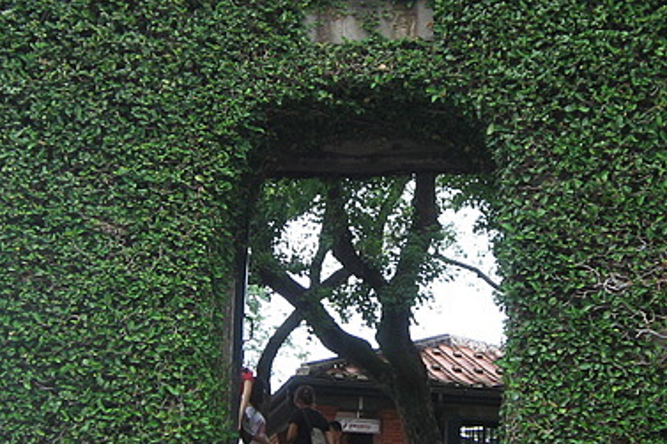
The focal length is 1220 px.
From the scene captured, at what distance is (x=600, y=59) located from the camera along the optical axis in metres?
8.80

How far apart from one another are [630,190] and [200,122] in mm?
3132

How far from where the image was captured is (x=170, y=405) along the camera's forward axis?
847cm

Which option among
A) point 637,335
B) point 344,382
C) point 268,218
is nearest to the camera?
point 637,335

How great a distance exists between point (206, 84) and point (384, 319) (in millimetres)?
6148

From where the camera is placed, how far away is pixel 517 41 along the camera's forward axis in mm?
8938

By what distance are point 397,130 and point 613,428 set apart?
2.89m

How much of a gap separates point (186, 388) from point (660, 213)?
3535 millimetres

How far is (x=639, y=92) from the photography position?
8738 millimetres

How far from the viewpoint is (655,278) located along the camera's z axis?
843 centimetres

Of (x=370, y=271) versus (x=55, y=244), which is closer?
(x=55, y=244)

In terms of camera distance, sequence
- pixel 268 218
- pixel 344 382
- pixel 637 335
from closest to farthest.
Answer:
pixel 637 335, pixel 268 218, pixel 344 382

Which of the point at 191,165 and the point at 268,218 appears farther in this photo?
the point at 268,218

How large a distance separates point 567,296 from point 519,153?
3.58 feet

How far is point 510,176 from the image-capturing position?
878 cm

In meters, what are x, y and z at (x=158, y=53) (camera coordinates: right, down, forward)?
(-1.30, -1.25, 9.06)

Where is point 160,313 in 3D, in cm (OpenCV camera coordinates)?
(-122, 65, 859)

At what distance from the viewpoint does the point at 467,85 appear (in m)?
8.95

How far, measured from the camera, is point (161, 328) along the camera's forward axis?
8.58 m

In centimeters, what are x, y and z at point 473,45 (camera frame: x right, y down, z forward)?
(103, -130, 899)

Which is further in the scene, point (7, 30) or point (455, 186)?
point (455, 186)

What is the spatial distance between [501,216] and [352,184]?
6.62 meters

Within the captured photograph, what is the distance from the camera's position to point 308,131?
9.59 metres
